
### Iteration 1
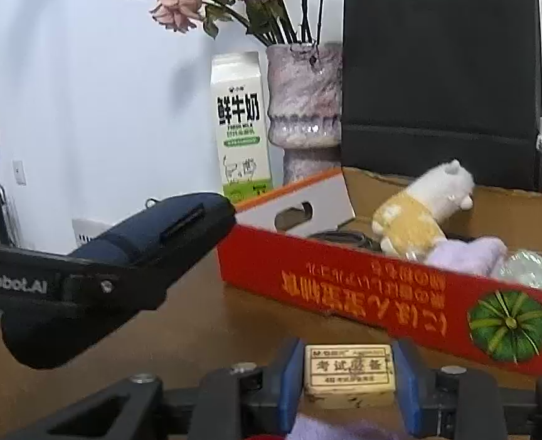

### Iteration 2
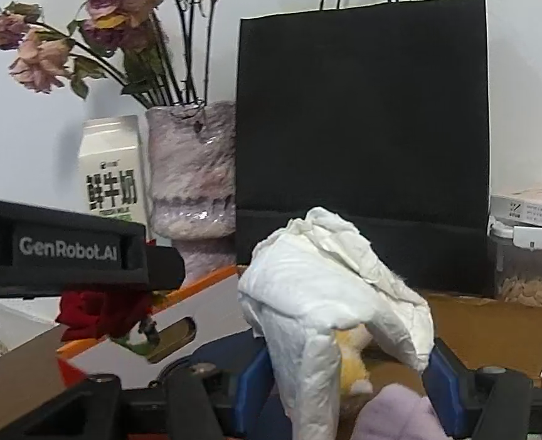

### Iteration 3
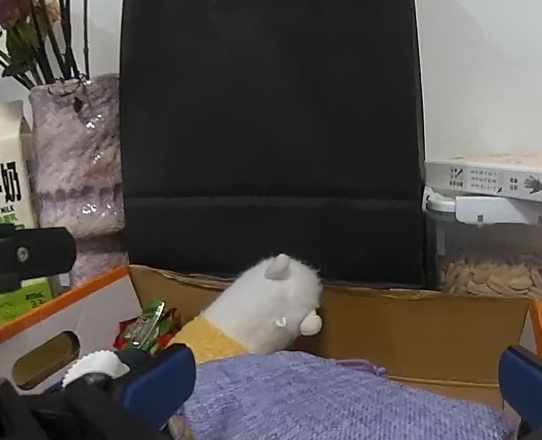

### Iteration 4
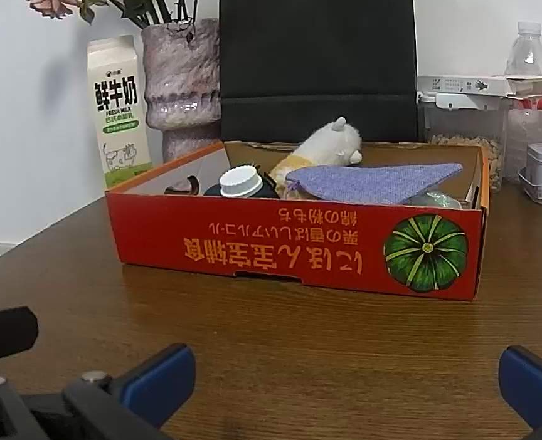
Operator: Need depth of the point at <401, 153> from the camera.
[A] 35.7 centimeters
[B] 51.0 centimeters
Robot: B
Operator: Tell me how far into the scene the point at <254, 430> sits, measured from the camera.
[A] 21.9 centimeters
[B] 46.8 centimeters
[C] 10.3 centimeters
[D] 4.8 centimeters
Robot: A
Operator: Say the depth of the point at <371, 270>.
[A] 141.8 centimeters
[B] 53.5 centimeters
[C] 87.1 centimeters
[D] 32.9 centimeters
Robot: D
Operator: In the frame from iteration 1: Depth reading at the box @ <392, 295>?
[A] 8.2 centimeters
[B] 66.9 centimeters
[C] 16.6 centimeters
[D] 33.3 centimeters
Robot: D
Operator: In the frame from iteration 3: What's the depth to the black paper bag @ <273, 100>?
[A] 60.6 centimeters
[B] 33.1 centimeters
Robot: B
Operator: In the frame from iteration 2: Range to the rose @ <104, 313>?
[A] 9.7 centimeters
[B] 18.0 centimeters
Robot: B
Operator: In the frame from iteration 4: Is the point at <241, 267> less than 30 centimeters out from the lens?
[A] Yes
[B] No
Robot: B
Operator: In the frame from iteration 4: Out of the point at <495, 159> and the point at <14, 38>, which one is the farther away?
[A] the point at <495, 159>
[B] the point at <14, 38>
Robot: B
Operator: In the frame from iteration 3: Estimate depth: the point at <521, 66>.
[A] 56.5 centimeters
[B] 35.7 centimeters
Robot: B
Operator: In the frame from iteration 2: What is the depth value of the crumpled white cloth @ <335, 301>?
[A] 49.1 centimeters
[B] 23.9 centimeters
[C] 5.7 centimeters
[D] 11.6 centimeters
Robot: D
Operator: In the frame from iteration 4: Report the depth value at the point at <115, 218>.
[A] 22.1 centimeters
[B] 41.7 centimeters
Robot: B
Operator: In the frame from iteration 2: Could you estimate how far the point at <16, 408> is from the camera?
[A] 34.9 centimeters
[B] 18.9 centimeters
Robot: A
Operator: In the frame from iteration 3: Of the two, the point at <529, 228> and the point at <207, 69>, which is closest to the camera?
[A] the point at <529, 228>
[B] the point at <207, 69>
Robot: A
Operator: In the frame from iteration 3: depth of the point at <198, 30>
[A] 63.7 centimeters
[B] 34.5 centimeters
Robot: B
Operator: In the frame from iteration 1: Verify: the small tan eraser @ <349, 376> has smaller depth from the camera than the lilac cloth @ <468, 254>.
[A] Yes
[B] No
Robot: A
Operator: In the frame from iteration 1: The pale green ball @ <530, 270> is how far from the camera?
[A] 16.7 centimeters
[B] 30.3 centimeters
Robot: B
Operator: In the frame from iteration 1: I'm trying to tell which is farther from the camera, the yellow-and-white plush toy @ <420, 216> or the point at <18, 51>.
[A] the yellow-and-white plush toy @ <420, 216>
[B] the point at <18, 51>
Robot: B
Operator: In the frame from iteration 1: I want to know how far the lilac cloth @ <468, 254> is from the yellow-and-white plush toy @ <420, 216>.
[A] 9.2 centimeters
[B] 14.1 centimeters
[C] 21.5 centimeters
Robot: A
